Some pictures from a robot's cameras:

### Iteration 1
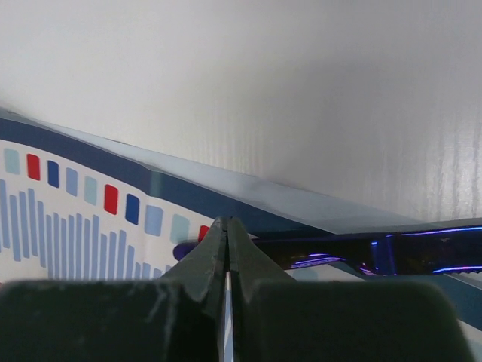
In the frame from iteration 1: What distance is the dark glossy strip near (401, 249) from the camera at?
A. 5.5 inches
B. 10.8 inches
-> A
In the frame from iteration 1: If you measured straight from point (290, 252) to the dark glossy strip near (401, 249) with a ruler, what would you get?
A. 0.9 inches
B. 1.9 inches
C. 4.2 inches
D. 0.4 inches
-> B

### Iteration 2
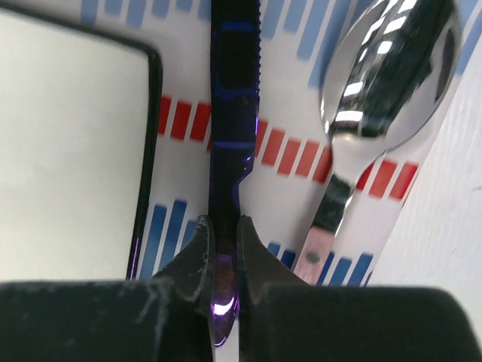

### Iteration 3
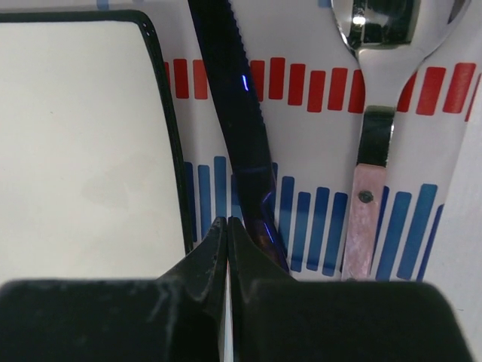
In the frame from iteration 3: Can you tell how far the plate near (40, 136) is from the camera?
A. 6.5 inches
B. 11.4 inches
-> A
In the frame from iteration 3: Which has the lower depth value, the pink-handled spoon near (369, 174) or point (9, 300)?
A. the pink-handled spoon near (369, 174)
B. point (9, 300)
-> B
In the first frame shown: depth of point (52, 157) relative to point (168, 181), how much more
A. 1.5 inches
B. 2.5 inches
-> A
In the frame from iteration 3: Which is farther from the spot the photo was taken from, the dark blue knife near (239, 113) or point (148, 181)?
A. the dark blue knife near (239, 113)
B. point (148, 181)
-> B
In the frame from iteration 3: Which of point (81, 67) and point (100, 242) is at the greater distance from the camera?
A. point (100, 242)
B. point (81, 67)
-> A
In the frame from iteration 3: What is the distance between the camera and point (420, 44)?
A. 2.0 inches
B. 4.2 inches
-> B
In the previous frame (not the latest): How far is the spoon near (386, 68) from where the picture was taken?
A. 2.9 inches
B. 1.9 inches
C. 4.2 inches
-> C
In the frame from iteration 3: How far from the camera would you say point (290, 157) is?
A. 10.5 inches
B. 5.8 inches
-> B
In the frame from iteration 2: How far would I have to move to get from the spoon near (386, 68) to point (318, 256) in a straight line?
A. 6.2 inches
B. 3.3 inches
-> B
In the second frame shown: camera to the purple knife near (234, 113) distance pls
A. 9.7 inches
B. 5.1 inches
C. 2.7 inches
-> B
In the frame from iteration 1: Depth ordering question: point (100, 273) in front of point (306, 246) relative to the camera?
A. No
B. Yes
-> A
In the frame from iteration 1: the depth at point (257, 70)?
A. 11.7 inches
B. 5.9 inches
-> B
